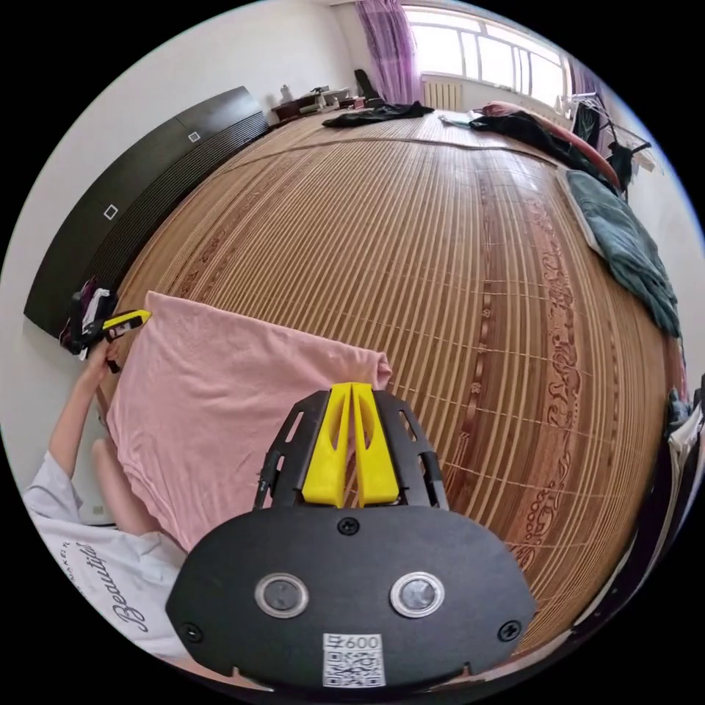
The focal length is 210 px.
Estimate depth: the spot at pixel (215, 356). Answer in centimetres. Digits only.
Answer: 27.2
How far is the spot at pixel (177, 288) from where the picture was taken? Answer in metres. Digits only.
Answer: 0.367
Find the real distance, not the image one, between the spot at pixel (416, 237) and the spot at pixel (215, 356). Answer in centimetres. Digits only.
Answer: 34.7
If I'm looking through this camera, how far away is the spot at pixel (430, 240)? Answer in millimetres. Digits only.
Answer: 259
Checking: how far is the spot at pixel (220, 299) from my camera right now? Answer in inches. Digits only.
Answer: 12.2
